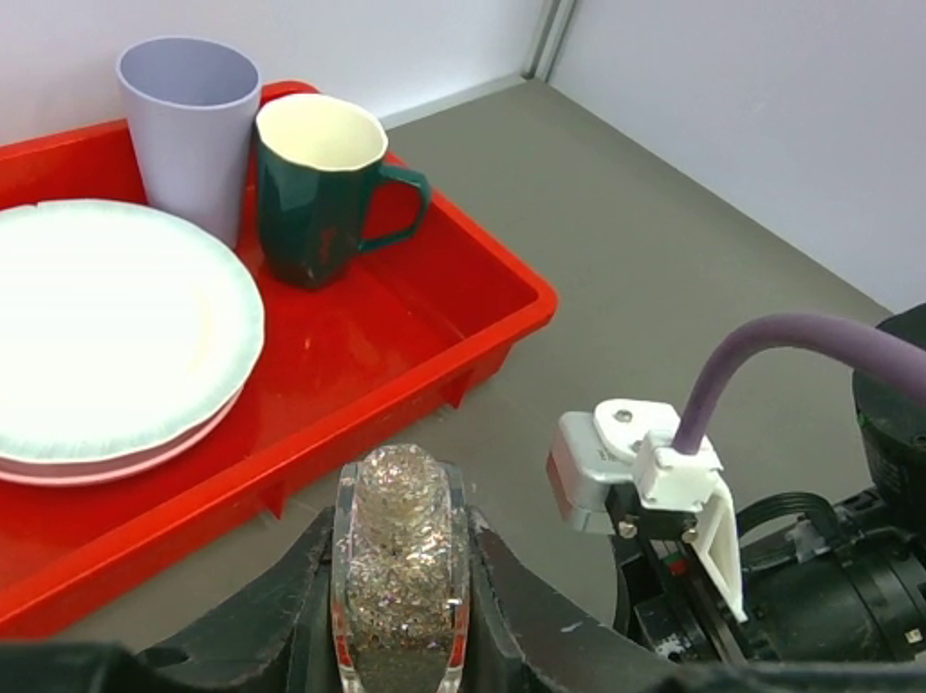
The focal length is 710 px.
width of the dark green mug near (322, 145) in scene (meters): 0.096
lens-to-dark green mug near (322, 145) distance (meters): 0.466
